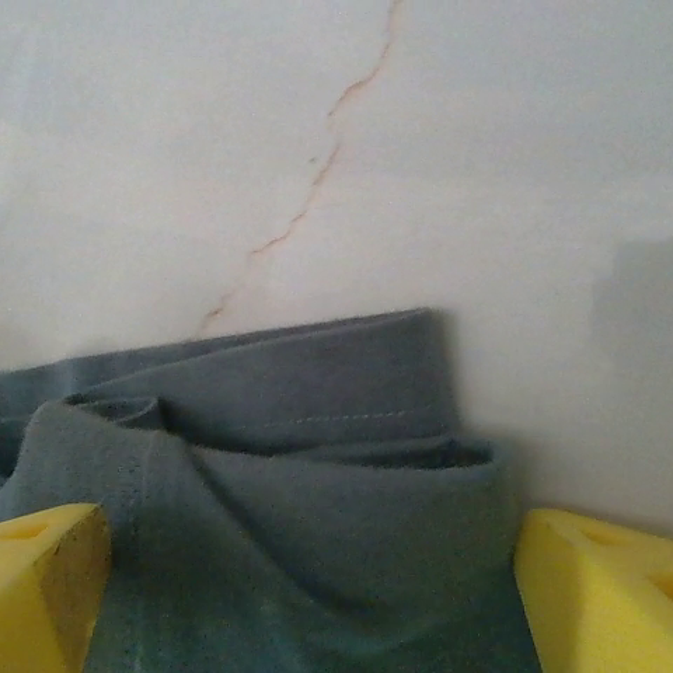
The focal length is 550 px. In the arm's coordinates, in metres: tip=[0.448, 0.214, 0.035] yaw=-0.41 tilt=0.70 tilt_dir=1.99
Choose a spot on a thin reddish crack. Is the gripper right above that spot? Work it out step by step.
Thin reddish crack: pixel (334, 152)
Going straight down, the gripper lands at: (313, 533)
Offset right in the picture: about -0.007 m (as if seen from straight overhead; perspective puts the point's pixel right of the landing spot)
Offset up in the picture: about 0.070 m
Picture right, in the arm's axes = (cos(yaw), sin(yaw)) = (cos(-0.41), sin(-0.41)) = (0.917, -0.399)
Picture up, in the arm's axes = (-sin(yaw), cos(yaw)) = (0.399, 0.917)
Move = offset right * picture right + offset up * picture up = -0.007 * (0.917, -0.399) + 0.070 * (0.399, 0.917) = (0.022, 0.067) m
New position = tip + move = (0.448, 0.214) + (0.022, 0.067) = (0.470, 0.281) m
Distance to move = sqrt(0.022^2 + 0.067^2) = 0.071 m
Lined up (within 0.02 m)? 0.071 >= 0.02, so no
